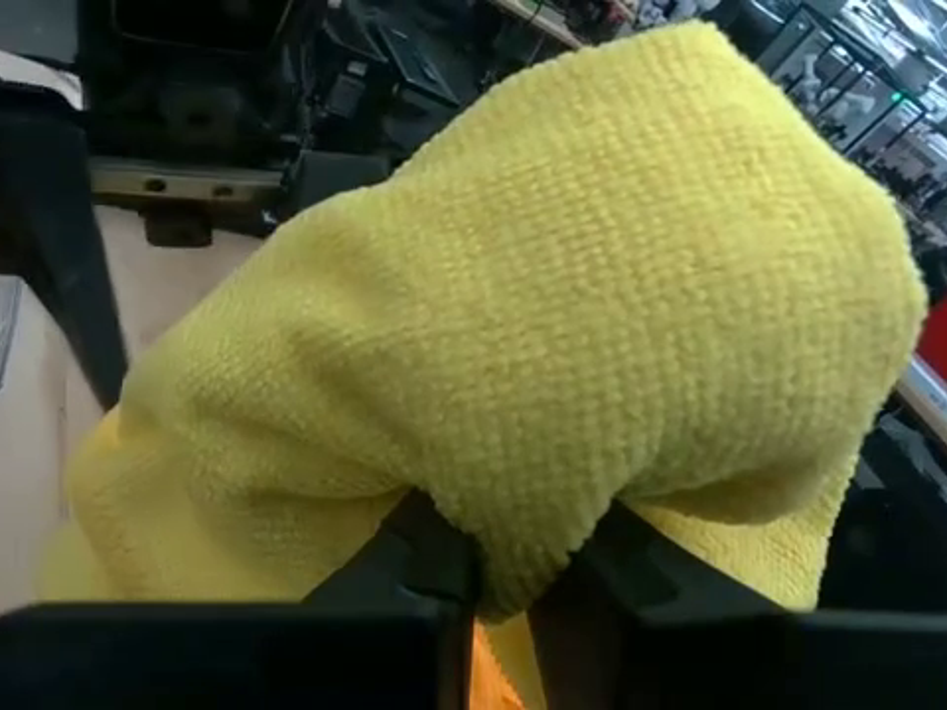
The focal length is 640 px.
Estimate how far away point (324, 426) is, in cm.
9.2
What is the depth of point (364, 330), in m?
0.087
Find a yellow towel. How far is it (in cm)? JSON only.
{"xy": [581, 322], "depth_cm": 8.0}
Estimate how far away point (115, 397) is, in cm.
14.8
